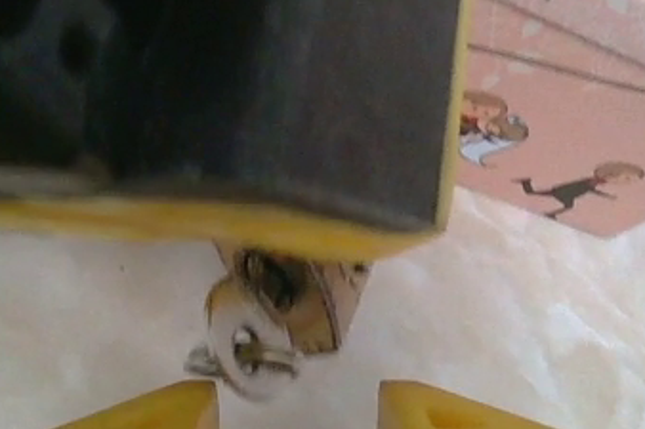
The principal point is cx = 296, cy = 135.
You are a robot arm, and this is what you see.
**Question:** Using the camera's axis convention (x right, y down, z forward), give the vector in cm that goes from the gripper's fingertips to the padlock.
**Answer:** (0.0, -1.4, 0.7)

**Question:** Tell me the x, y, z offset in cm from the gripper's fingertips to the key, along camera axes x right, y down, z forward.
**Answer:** (-0.7, -0.8, 0.0)

